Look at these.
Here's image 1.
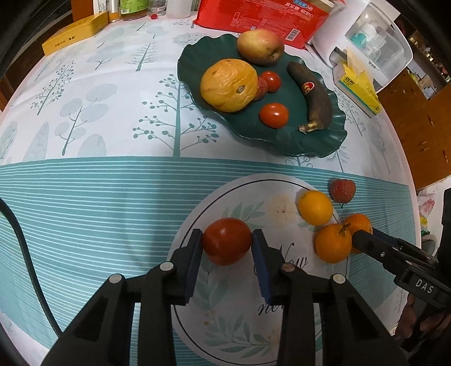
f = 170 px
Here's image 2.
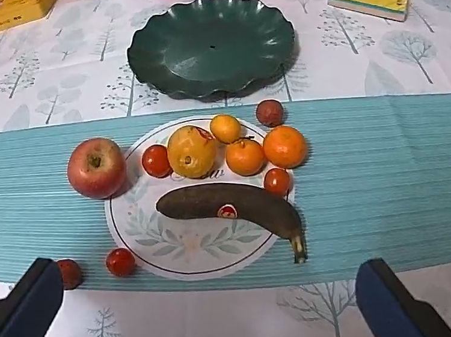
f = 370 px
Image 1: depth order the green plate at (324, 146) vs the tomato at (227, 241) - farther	green plate
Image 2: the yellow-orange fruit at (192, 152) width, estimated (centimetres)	5.4
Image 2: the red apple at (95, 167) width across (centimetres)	6.4
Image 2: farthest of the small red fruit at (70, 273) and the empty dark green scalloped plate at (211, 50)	empty dark green scalloped plate
